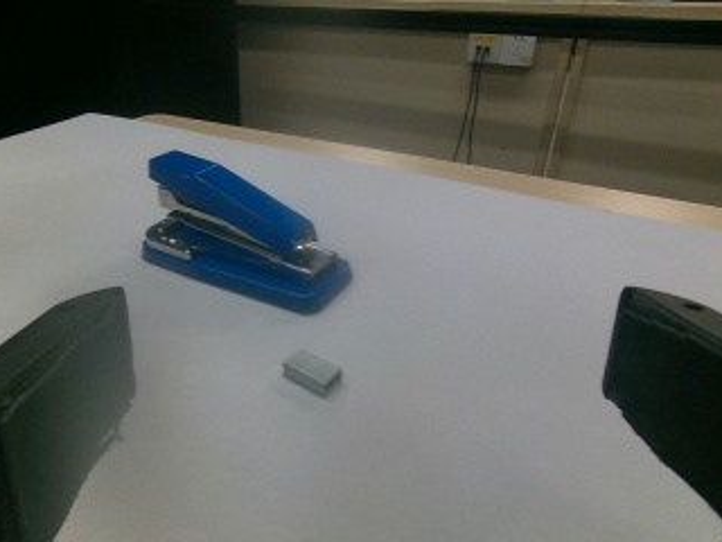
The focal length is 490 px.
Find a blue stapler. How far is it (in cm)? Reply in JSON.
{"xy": [231, 238], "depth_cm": 28.7}
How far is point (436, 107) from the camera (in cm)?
145.2
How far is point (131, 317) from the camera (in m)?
0.26
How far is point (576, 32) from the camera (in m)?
1.23
